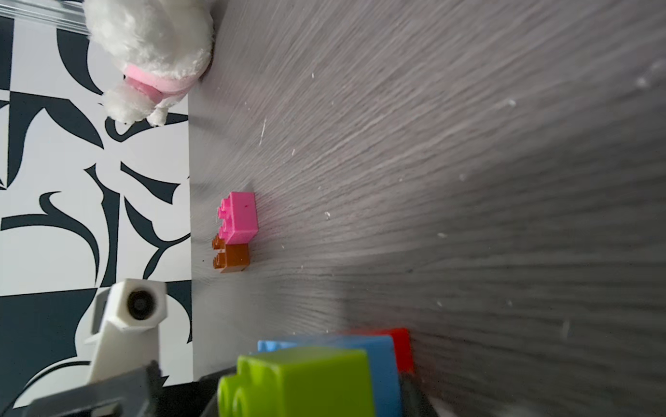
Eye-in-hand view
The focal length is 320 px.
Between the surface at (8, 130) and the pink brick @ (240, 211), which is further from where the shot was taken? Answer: The surface at (8, 130)
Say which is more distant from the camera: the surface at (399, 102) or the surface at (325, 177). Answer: The surface at (325, 177)
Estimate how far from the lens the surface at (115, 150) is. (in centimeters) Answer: Approximately 62.1 cm
